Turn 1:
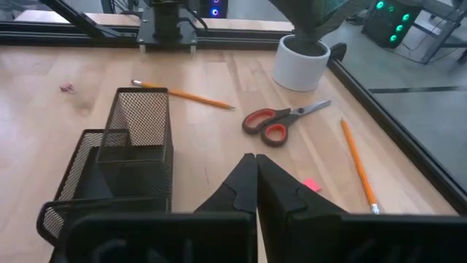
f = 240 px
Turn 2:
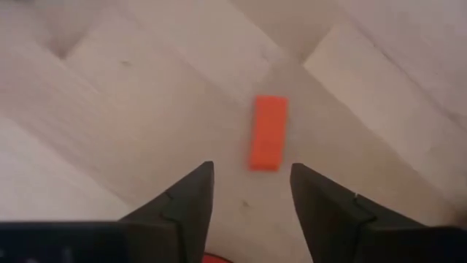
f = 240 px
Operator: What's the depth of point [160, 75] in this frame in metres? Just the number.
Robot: 0.15
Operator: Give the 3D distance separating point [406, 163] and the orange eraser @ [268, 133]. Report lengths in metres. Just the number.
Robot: 0.10
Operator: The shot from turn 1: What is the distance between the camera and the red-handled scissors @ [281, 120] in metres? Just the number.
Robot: 0.39
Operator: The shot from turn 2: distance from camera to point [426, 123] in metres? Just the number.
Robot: 0.16
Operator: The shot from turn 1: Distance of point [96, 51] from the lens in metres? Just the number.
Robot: 0.48
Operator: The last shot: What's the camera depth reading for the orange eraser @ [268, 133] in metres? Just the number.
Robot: 0.16
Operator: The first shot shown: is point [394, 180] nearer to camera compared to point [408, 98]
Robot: Yes
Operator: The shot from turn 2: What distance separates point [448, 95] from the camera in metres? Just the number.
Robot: 0.16
